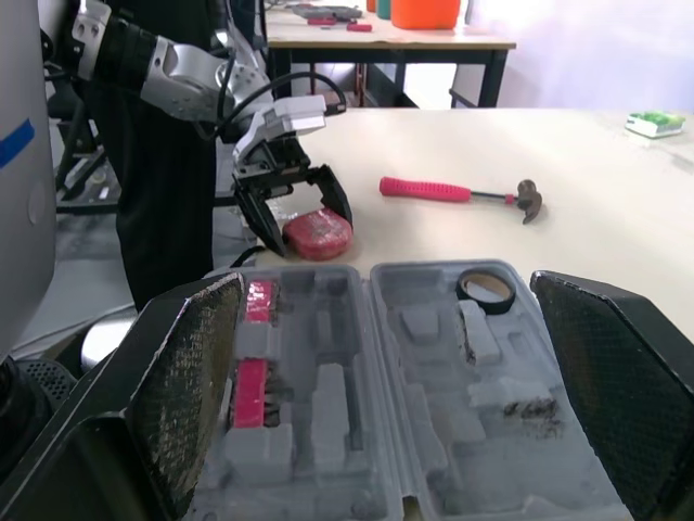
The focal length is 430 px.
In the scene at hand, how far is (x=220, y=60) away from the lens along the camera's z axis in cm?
39.8

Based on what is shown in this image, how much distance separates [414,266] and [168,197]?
64.7 cm

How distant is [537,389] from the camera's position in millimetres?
256

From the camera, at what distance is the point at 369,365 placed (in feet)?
0.858

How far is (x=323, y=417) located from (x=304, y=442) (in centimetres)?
1.7

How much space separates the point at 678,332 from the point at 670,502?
0.025 m

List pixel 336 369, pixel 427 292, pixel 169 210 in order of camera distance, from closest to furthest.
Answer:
pixel 336 369 → pixel 427 292 → pixel 169 210

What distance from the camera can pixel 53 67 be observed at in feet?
1.162

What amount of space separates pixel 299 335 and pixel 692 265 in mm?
382

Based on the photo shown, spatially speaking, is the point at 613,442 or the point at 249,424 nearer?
the point at 613,442

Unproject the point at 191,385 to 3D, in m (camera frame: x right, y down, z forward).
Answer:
(-0.025, 0.021, 0.070)

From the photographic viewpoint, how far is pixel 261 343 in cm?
26.7

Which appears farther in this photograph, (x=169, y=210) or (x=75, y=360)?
(x=169, y=210)

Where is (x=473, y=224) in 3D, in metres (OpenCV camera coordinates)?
(0.131, -0.037, 0.437)

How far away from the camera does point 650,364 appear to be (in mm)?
62

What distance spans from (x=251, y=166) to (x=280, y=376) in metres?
0.197

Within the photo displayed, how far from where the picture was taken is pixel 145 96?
38.7cm

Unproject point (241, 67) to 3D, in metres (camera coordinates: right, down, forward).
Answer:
(-0.097, -0.178, 0.392)

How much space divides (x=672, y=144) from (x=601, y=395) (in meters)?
0.804

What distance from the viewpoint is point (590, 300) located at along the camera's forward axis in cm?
7.7

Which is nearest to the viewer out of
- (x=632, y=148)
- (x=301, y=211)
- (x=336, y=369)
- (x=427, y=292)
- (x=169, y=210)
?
(x=336, y=369)

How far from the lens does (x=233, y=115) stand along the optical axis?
38.5cm

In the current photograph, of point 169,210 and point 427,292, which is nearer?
point 427,292
